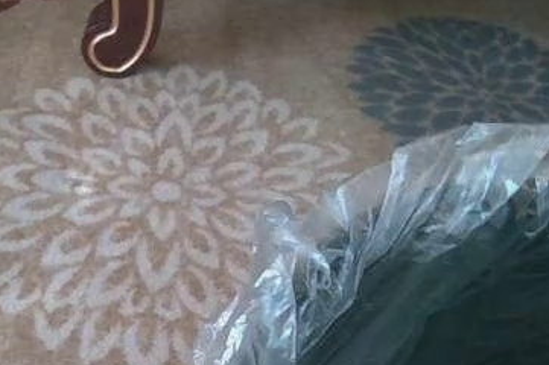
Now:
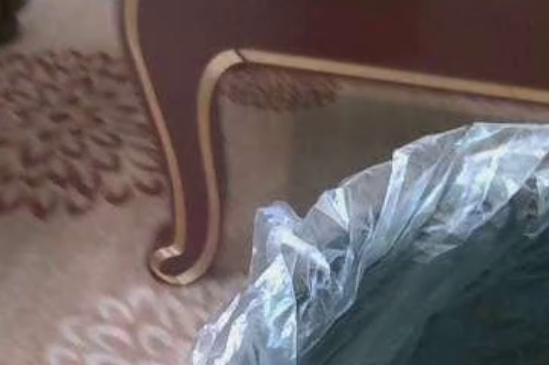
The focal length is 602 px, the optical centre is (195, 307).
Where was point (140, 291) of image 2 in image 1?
[78, 82]
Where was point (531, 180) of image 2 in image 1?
moved
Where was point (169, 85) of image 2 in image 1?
out of view
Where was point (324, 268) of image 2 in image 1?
moved
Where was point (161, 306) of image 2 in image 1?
[102, 96]
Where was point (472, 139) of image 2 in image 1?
moved
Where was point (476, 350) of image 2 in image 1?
moved
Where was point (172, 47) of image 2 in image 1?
out of view
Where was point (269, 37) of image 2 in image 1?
out of view
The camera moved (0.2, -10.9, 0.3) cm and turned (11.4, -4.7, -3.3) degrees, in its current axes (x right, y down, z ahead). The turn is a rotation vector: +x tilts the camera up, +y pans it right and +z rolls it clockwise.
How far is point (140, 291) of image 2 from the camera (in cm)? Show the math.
Same point in image 1: (78, 82)
Lens distortion: small
Without the rotation = (78, 82) rotated by (-11.4, 4.7, 3.3) degrees = (142, 208)
Parallax in y = 208 - 291 = -83 px
Pixels from centre = 208 - 307 = -99 px
Depth = (focal length * move down - pixels from centre * move ahead) / parallax = (602 * (-10.9) - (-99) * 0.3) / (-83) = (-6561.8 - (-29.7)) / (-83) = -6532.1 / (-83) = 78.7 cm
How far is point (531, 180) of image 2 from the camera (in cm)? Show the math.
Same point in image 1: it moved, so can't triangulate
Estimated depth: about 18.8 cm
